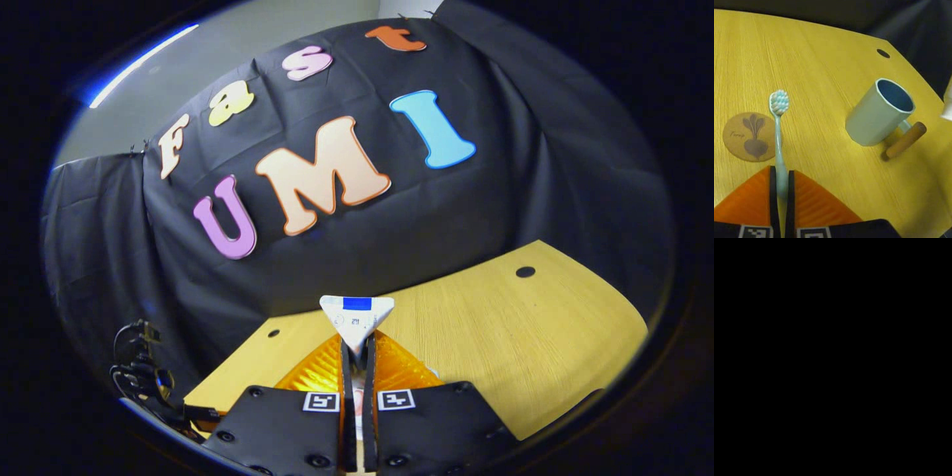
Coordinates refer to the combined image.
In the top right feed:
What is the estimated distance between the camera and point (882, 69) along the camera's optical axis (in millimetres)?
605

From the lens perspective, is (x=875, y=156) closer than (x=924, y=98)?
Yes

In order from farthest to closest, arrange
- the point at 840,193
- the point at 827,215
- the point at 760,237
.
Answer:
the point at 840,193
the point at 827,215
the point at 760,237

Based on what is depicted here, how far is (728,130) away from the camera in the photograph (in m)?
0.239

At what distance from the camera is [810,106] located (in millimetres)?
352

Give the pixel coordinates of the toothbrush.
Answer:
(778, 131)

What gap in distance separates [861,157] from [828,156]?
0.060 metres

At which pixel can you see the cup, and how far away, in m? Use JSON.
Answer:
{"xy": [880, 111], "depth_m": 0.283}

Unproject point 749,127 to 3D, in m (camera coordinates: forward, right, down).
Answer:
(0.258, -0.113, 0.016)

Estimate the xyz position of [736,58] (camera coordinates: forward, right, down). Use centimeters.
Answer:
(34.7, -18.6, -13.4)

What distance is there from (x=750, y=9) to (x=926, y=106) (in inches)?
24.83

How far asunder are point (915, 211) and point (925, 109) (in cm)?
35.1

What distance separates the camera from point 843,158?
304 millimetres

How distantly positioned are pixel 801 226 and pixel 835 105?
1.032ft

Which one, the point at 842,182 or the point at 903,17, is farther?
the point at 903,17

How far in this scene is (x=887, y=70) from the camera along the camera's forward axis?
61.5 cm

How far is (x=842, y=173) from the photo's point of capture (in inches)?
11.14

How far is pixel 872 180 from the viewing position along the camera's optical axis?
29.8 centimetres

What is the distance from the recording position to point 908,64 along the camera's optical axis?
2.476 ft

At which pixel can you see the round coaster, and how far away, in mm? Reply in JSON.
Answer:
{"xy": [749, 137], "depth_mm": 248}
